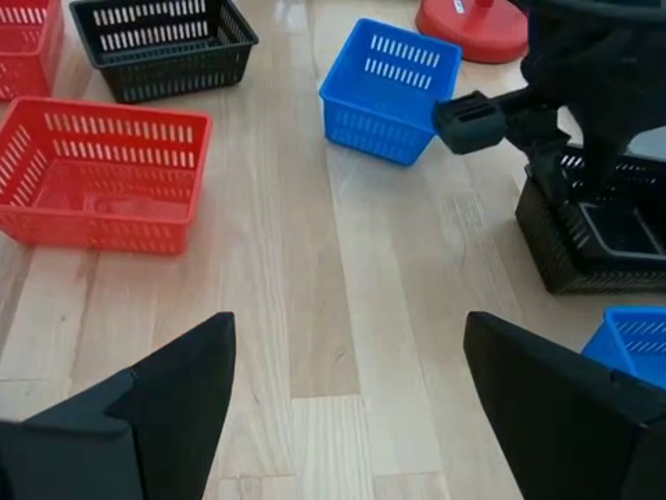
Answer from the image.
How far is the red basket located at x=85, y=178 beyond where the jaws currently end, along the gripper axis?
278 mm
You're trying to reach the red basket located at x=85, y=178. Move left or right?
left
